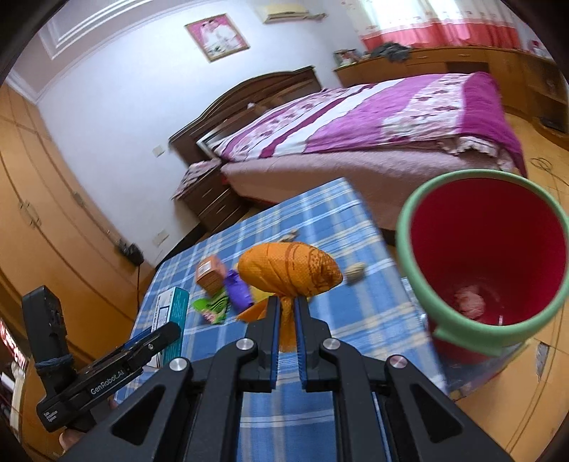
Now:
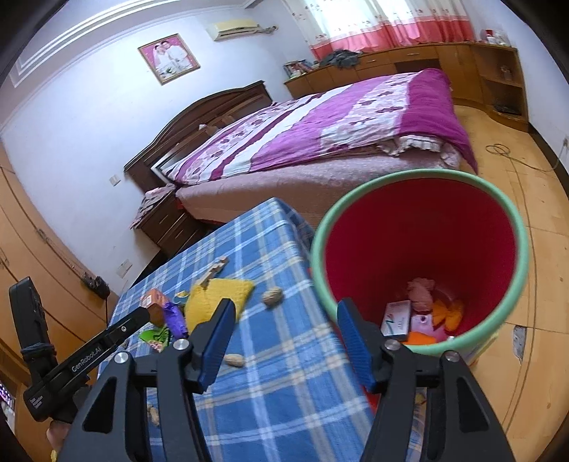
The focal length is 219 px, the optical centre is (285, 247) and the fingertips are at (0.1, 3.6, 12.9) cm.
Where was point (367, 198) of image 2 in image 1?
[442, 189]
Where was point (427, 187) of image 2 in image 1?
[494, 187]
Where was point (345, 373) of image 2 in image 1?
[429, 350]
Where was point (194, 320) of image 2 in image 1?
[263, 289]
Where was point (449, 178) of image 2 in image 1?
[513, 182]
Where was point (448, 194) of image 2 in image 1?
[510, 197]
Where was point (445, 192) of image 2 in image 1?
[508, 195]
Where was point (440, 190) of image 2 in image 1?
[503, 193]
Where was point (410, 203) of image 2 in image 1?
[476, 201]
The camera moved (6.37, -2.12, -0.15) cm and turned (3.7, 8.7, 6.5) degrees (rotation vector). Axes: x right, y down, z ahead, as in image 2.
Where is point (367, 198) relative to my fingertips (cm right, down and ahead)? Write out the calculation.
Match in image 1: (442, 189)
Lens distortion: too large to triangulate
Depth by eye ≈ 28.3 cm
Right of the camera ≈ 11.3 cm
Down from the camera ≈ -6.8 cm
From the fingertips = (right, down, depth) − fingertips = (11.3, -6.8, 28.3) − (0.1, 3.6, 12.9) = (11.2, -10.4, 15.4) cm
Between the fingers? no
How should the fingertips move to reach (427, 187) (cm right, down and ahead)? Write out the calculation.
Match in image 1: (494, 187)
Lens distortion: too large to triangulate
Depth by eye ≈ 24.9 cm
Right of the camera ≈ 19.8 cm
Down from the camera ≈ -8.3 cm
From the fingertips = (right, down, depth) − fingertips = (19.8, -8.3, 24.9) − (0.1, 3.6, 12.9) = (19.7, -11.9, 12.0) cm
Between the fingers? no
